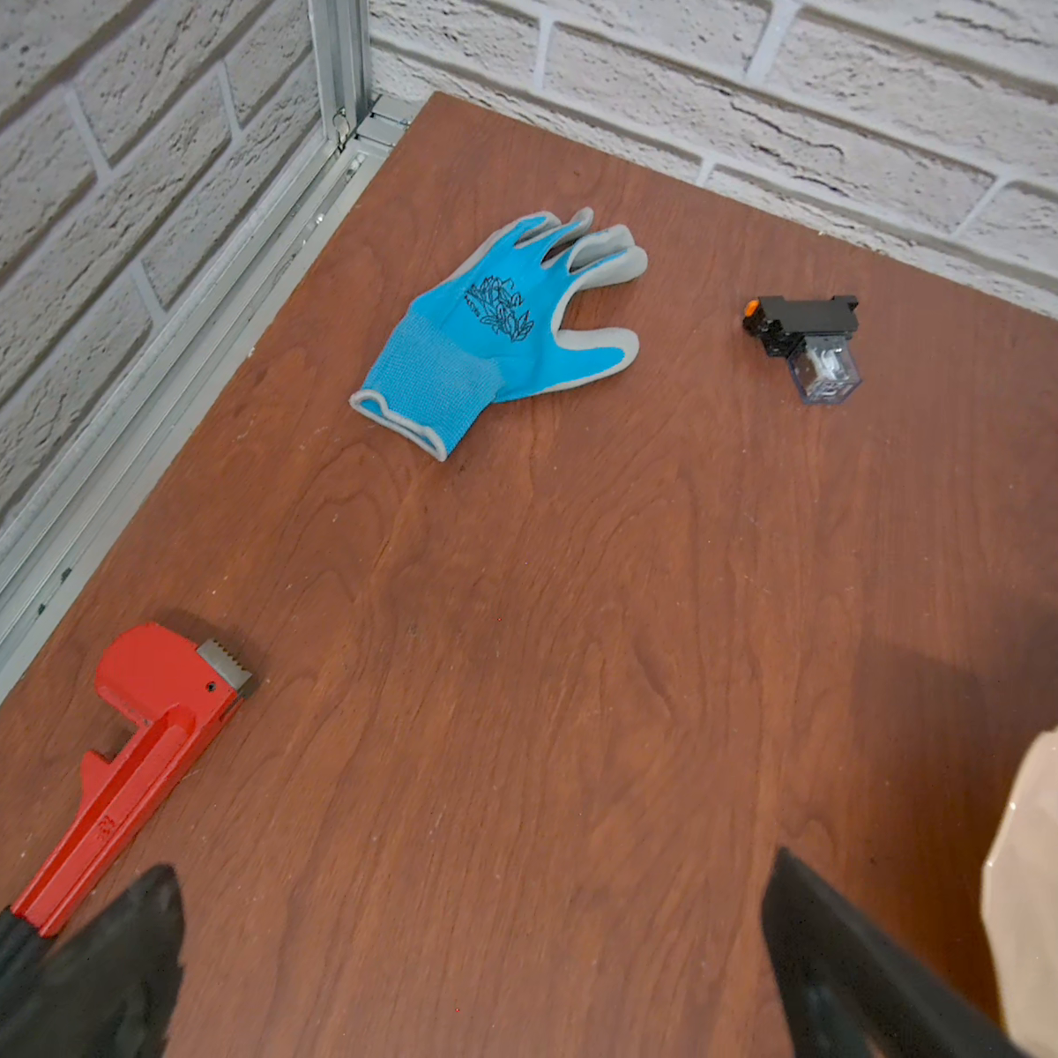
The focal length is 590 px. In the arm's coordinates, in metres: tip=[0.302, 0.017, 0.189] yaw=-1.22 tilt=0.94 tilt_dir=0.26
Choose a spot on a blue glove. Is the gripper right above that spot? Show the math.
Blue glove: at (476, 346)
Where the gripper would land: (430, 869)
Gap right in the picture ≈ 0.020 m
Gap up in the picture ≈ 0.264 m
Picture right, in the arm's axes = (cos(yaw), sin(yaw)) = (cos(-1.22), sin(-1.22)) = (0.344, -0.939)
Picture up, in the arm's axes = (-sin(yaw), cos(yaw)) = (0.939, 0.344)
Move = gap right × picture right + gap up × picture up = 0.020 × (0.344, -0.939) + 0.264 × (0.939, 0.344) = (0.255, 0.072) m
New position = tip + move = (0.302, 0.017) + (0.255, 0.072) = (0.557, 0.089) m
Length of the move = √(0.255² + 0.072²) = 0.265 m
Lined up (within 0.02 m)? 0.265 ≥ 0.02, so no
